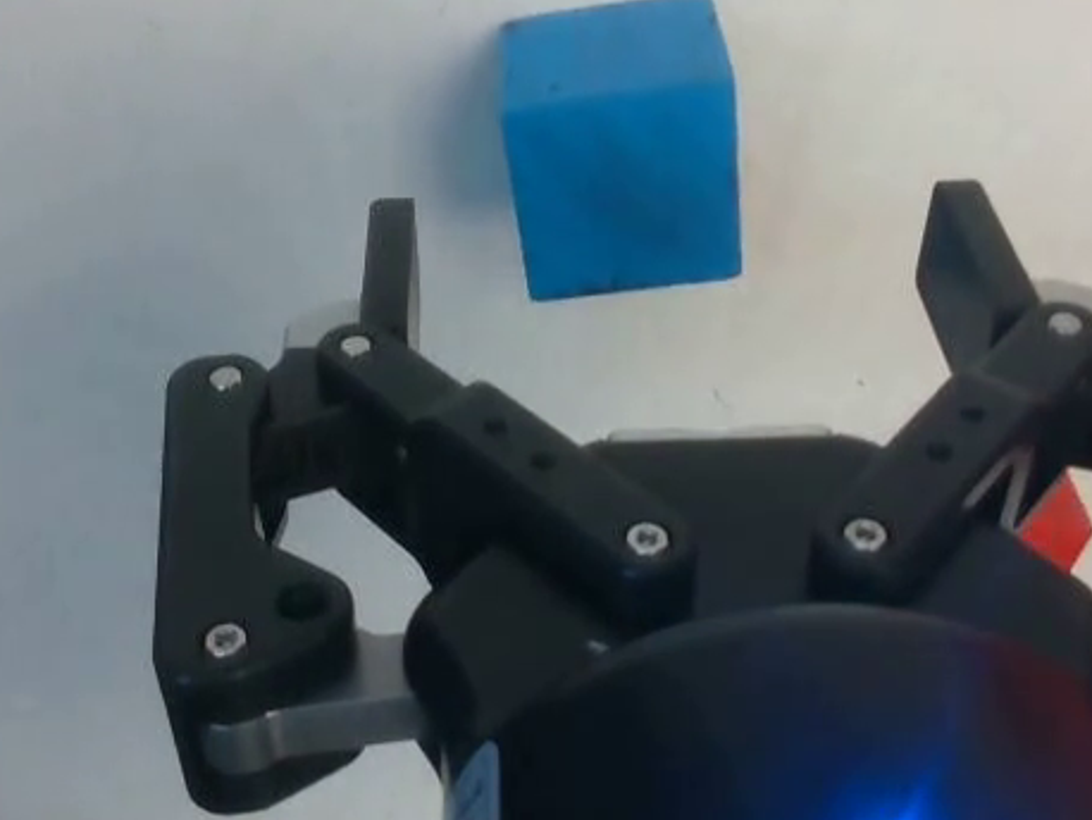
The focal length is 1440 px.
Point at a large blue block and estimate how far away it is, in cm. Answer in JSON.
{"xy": [621, 141], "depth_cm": 31.0}
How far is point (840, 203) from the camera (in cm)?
37.6
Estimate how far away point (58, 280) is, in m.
0.40
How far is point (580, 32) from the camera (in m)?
0.34
